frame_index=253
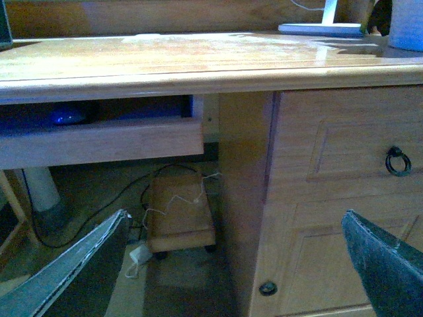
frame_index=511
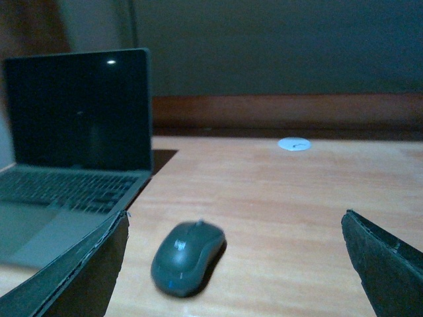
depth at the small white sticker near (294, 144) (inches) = 21.6
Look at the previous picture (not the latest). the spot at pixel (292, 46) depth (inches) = 20.2
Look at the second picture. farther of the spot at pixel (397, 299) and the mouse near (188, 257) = mouse near (188, 257)
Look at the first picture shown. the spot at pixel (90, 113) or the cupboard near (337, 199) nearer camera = spot at pixel (90, 113)
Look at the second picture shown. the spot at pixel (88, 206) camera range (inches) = 14.6
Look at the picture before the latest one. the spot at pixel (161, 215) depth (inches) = 38.4
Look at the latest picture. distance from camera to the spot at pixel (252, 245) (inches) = 11.9
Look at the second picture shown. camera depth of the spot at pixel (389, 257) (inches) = 3.0
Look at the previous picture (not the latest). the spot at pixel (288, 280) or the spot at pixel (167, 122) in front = spot at pixel (167, 122)
